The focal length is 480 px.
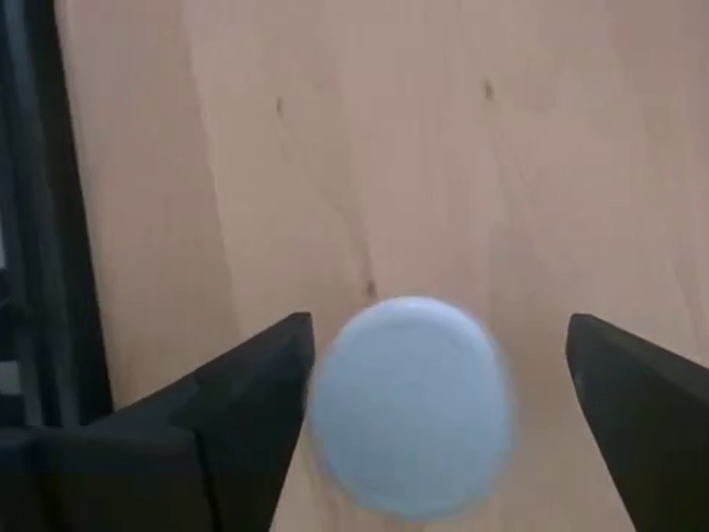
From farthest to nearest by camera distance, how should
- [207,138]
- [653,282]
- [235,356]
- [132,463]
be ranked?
[207,138] → [653,282] → [235,356] → [132,463]

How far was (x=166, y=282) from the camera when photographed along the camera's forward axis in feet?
0.538

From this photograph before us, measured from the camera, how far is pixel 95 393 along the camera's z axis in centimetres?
16.2

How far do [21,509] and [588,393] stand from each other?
0.297 feet

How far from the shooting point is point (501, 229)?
5.81 inches

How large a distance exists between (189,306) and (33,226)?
0.193ft

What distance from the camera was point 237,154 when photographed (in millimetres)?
162

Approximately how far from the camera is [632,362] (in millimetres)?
77

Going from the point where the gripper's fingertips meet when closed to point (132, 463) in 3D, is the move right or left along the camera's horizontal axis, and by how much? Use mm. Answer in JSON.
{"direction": "left", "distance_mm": 42}

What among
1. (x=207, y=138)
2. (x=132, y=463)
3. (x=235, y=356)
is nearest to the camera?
(x=132, y=463)

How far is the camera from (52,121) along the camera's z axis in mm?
170

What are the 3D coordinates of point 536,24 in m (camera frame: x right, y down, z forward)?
(0.059, -0.078, 0.149)

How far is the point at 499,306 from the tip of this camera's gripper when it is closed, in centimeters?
4.7

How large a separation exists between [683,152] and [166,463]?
16.0 centimetres

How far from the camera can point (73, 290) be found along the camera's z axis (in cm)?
16.4

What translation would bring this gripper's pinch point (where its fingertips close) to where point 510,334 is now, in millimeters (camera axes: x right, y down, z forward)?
(29, 3, 38)

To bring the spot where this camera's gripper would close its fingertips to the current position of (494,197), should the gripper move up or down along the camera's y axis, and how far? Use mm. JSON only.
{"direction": "up", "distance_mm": 40}

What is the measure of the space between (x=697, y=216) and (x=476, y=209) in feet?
0.223

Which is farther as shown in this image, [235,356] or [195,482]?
[235,356]

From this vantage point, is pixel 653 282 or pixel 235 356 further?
pixel 653 282

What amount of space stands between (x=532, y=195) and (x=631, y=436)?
0.086m

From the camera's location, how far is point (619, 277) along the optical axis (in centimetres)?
14.1

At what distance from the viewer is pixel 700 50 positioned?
0.141 meters

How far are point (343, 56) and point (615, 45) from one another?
0.087 meters

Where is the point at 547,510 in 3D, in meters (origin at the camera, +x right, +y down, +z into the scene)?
(0.059, 0.075, 0.141)

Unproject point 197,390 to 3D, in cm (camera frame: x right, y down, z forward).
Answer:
(-2.3, 1.8, 7.3)
